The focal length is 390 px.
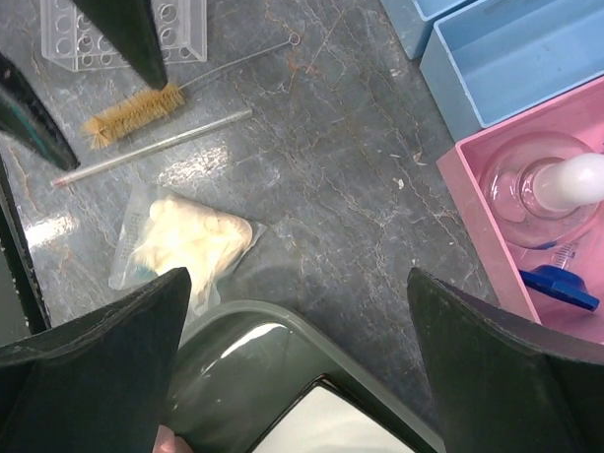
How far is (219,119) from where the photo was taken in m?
0.337

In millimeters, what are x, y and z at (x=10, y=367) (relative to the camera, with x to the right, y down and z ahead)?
(-47, 23, 61)

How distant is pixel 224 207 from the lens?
339mm

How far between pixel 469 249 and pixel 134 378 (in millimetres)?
276

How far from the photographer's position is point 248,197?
33.5 centimetres

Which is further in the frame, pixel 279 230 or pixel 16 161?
pixel 16 161

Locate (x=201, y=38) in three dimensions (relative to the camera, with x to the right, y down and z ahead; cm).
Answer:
(-8.6, -16.0, 32.6)

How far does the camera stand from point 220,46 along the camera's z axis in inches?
13.20

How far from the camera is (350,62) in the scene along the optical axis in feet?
1.046

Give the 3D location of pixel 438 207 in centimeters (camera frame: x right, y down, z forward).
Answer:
(11.1, -1.6, 31.1)

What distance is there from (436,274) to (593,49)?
20.7 cm

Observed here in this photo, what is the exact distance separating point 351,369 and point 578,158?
7.32 inches

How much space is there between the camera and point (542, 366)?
67 millimetres

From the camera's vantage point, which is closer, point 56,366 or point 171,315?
point 56,366

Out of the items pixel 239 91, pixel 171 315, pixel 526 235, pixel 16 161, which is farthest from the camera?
pixel 16 161

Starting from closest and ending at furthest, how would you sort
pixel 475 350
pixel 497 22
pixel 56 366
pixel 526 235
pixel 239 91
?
1. pixel 56 366
2. pixel 475 350
3. pixel 526 235
4. pixel 497 22
5. pixel 239 91

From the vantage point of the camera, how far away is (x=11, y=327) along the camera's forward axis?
37.3 centimetres

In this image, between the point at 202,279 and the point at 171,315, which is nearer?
the point at 171,315

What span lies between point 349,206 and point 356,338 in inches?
4.37

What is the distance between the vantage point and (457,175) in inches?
10.40

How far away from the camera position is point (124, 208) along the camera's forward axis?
1.160 ft

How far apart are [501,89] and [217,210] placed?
0.251 metres

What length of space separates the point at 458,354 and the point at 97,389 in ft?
0.288
